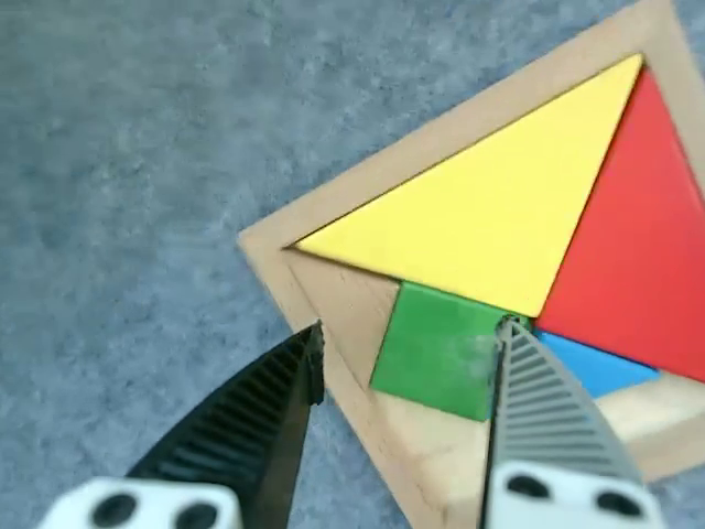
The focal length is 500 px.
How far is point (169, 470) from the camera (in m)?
0.08
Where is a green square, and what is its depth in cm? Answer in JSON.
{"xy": [435, 347], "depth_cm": 13.9}
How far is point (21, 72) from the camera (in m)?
0.14
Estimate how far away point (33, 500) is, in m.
0.18
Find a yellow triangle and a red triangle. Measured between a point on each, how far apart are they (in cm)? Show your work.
Yellow triangle: pixel (496, 209), depth ≈ 12.7 cm
Red triangle: pixel (644, 254), depth ≈ 12.6 cm
Difference in the image plane ≈ 3.9 cm
Depth difference = 12.7 − 12.6 = 0.1 cm
Straight-line distance = √(difference in the image plane² + depth difference²) = √(3.9² + 0.1²) = 3.9 cm
